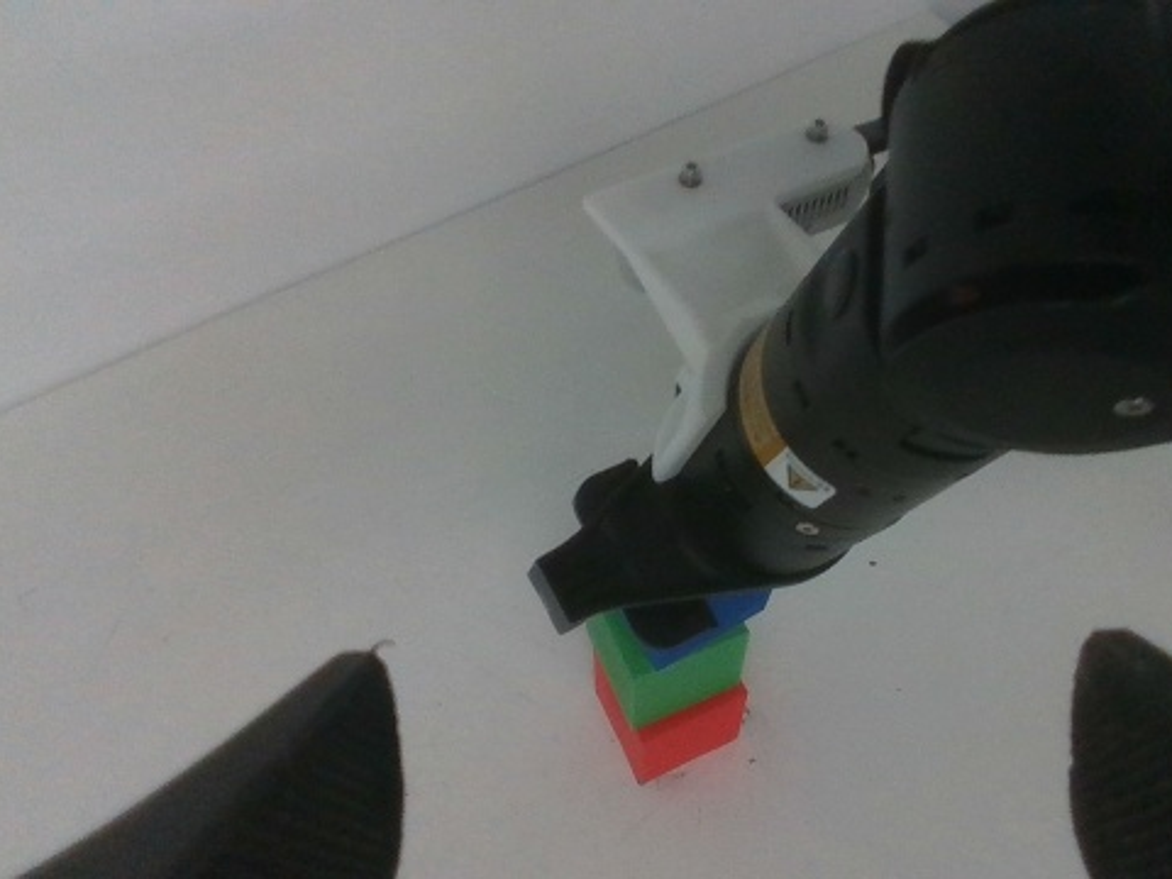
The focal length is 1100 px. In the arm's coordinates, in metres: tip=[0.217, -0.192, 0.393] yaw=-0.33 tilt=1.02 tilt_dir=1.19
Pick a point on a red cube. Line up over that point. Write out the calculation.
Red cube: at (675, 726)
Where the gripper would land: below the image
Gap right in the image: about 0.003 m
Gap up in the image: about 0.130 m
Image right, in the arm's axes = (cos(yaw), sin(yaw)) = (cos(-0.33), sin(-0.33)) = (0.946, -0.324)
Image up, in the arm's axes = (-sin(yaw), cos(yaw)) = (0.324, 0.946)
Move = gap right * image right + gap up * image up = 0.003 * (0.946, -0.324) + 0.130 * (0.324, 0.946) = (0.045, 0.122) m
Goal = tip + move = (0.217, -0.192) + (0.045, 0.122) = (0.262, -0.070) m
Length of the move = sqrt(0.045^2 + 0.122^2) = 0.130 m
Lined up already (within 0.02 m)? 0.130 >= 0.02, so no
